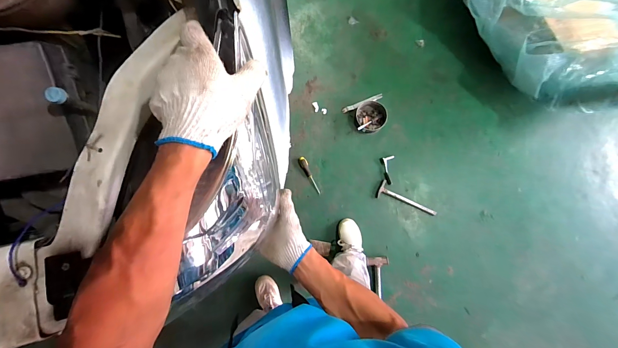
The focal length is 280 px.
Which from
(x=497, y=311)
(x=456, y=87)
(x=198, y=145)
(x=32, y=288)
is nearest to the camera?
(x=198, y=145)

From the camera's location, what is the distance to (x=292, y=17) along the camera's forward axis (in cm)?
161.6

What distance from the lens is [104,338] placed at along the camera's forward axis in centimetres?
25.0

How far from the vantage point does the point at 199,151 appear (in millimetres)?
280

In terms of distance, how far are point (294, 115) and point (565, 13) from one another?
48.91 inches

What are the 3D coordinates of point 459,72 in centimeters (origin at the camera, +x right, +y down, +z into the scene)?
(85.0, -57.3, 160.4)

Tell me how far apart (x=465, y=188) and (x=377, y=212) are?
0.48 metres

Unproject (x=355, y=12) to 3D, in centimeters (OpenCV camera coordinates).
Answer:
(26.7, -92.6, 162.5)

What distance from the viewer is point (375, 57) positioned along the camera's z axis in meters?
1.57

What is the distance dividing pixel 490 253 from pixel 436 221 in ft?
0.90

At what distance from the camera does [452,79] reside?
1.60m

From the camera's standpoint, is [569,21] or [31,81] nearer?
[31,81]

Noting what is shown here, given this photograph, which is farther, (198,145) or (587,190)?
(587,190)

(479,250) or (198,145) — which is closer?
(198,145)

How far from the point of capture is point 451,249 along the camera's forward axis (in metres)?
1.42

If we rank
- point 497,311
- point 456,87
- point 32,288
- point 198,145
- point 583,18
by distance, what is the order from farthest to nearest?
point 456,87 > point 497,311 > point 583,18 > point 32,288 > point 198,145

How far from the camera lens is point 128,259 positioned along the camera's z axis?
26.5 cm

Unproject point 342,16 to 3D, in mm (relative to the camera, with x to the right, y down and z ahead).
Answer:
(190, -907, 1636)

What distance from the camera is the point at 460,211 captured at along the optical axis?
146.1 cm

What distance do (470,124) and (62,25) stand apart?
1.68 metres

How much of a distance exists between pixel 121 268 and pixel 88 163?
180 mm

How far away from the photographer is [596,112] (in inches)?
47.79
